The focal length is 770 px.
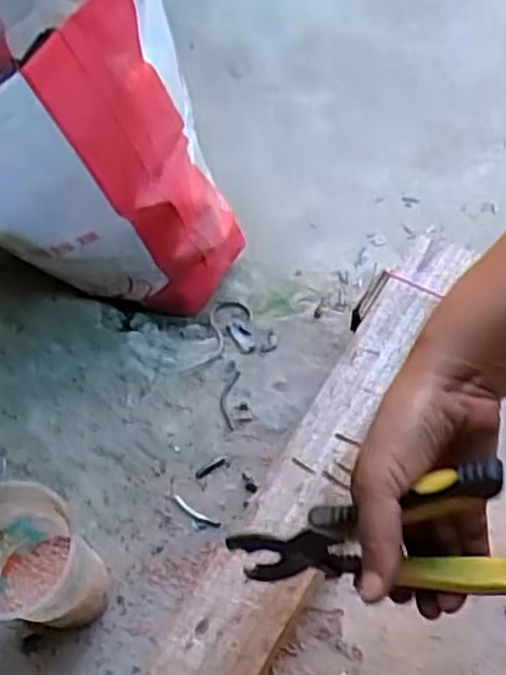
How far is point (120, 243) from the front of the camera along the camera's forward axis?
2.225ft

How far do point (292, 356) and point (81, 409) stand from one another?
0.641ft

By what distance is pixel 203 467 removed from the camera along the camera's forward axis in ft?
2.122

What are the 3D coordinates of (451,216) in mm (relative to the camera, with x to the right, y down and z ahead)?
(221, -131, 863)

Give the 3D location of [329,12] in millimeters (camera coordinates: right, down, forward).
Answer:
(100, -402, 1031)

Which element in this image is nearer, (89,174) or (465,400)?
(465,400)

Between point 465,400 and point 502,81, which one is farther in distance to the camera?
point 502,81

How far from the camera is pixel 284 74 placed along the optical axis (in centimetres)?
97.1

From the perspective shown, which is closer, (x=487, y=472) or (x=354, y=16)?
(x=487, y=472)

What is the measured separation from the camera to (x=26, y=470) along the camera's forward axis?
2.145 feet

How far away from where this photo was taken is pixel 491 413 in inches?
15.05

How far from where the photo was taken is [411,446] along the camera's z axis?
36.4 cm

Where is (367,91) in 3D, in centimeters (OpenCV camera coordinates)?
(14.0, -29.0, 96.7)

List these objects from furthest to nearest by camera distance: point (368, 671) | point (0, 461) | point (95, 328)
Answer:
point (95, 328)
point (0, 461)
point (368, 671)

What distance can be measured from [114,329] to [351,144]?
1.222 ft

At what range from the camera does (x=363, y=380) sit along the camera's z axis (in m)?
0.630

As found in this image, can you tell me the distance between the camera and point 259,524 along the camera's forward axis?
1.846 feet

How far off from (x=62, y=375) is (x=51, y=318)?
0.065 meters

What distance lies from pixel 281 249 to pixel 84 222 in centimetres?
24.5

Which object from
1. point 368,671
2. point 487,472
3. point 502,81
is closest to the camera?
point 487,472

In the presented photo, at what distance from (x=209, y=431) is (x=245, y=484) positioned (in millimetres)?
59

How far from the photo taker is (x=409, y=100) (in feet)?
3.148

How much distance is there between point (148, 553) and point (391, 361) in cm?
25.6
